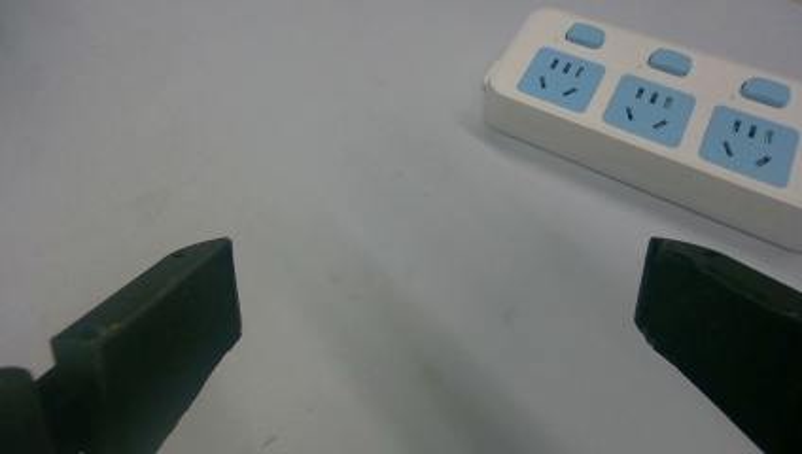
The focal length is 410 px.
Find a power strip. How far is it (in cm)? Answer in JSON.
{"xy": [653, 108], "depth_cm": 18.8}
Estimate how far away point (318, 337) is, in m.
0.180
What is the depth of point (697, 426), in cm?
15.6
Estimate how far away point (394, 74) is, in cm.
24.8
